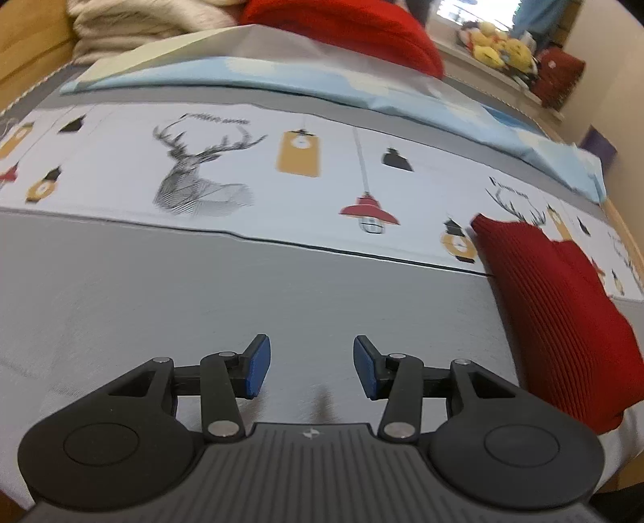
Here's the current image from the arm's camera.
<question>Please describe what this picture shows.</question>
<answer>The picture shows a black robotic gripper facing a grey bed with a printed white band, on which a red ribbed knitted item lies to the right, with folded bedding at the far side and plush toys near a window.</answer>
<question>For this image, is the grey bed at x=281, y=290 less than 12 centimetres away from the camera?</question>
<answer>No.</answer>
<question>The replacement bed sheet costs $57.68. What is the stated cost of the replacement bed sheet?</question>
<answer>$57.68</answer>
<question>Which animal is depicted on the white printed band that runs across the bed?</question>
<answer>The white band is printed with an antlered deer.</answer>
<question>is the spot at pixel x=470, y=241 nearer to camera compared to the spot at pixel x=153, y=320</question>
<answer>No.</answer>
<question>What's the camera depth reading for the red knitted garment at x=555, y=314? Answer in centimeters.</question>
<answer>Around 26 centimetres.</answer>
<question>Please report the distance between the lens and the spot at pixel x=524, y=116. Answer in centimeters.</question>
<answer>Around 107 centimetres.</answer>
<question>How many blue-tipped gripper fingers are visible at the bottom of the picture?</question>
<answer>There are two blue-tipped gripper fingers visible.</answer>
